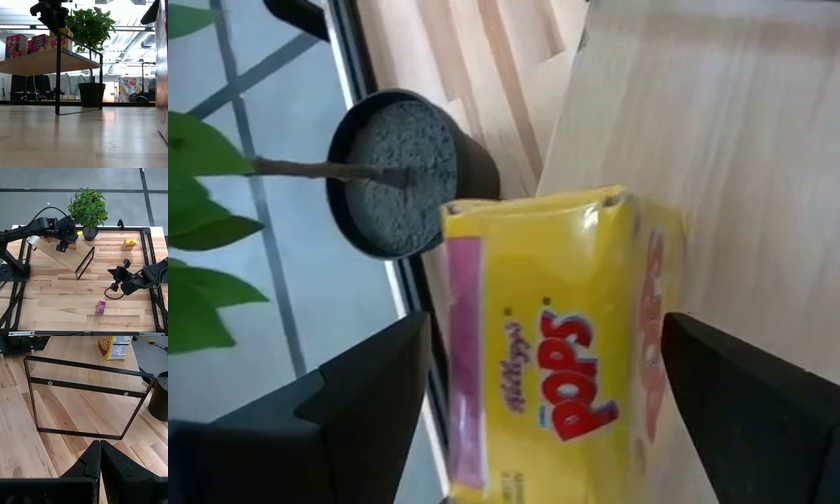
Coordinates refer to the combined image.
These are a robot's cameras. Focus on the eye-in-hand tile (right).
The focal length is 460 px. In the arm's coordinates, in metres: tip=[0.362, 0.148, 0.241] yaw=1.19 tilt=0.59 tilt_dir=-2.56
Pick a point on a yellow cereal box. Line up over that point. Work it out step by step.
Yellow cereal box: pixel (552, 356)
Where the gripper would land: (553, 334)
Gap right in the image ≈ 0.009 m
Gap up in the image ≈ 0.001 m
Image right, in the arm's axes = (cos(yaw), sin(yaw)) = (cos(1.19), sin(1.19)) = (0.372, 0.928)
Image up, in the arm's axes = (-sin(yaw), cos(yaw)) = (-0.928, 0.372)
Move = gap right × image right + gap up × image up = 0.009 × (0.372, 0.928) + 0.001 × (-0.928, 0.372) = (0.002, 0.009) m
Goal = tip + move = (0.362, 0.148) + (0.002, 0.009) = (0.364, 0.157) m
Distance to move = √(0.002² + 0.009²) = 0.009 m
Lined up before moving (within 0.02 m)? 0.009 < 0.02, so yes
